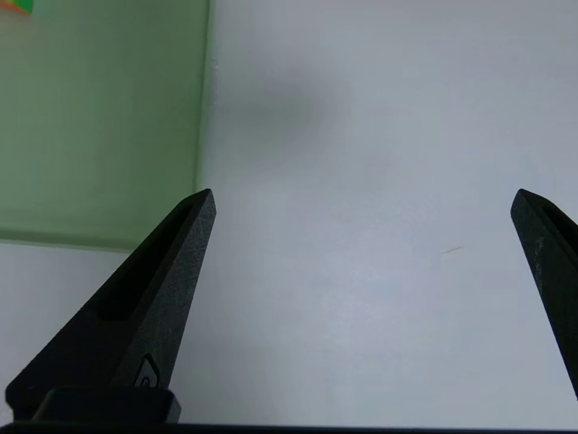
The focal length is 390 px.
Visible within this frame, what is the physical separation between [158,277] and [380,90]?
0.817 feet

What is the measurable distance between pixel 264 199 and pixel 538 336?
25.9 cm

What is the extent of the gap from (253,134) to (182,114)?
2.01 inches

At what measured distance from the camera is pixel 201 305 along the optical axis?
302 millimetres

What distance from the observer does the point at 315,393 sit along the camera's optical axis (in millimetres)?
313

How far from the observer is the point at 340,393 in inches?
12.33

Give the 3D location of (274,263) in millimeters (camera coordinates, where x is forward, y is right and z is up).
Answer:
(300, -10, -35)

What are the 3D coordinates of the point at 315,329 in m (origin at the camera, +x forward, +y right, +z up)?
(0.306, 0.021, -0.088)

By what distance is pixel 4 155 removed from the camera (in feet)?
0.93

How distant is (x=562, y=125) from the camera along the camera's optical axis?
11.57 inches

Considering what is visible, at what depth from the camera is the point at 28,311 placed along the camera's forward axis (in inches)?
11.73

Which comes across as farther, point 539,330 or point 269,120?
point 539,330

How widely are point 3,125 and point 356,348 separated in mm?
298

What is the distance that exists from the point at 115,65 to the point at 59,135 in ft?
0.20

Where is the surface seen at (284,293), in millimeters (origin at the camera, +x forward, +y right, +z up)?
(303, -3, -59)

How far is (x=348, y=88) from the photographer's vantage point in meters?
0.29

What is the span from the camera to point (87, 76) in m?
0.28

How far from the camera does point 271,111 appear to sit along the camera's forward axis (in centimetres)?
28.8

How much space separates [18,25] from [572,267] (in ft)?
1.11

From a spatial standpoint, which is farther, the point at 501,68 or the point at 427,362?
the point at 427,362

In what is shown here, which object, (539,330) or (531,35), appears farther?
(539,330)
